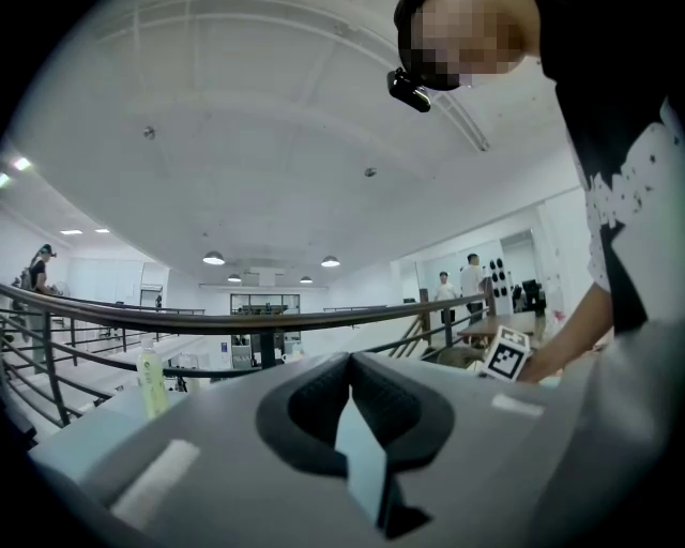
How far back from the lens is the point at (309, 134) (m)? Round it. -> 2.1 m
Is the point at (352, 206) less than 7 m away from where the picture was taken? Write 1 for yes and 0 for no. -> 1
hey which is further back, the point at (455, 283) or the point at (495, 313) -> the point at (455, 283)
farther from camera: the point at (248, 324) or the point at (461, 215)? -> the point at (461, 215)
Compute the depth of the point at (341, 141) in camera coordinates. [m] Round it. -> 2.3 m
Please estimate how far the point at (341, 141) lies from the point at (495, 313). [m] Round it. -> 3.9 m
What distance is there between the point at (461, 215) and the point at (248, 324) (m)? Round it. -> 3.6 m
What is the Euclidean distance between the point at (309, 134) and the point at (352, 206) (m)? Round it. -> 2.3 m
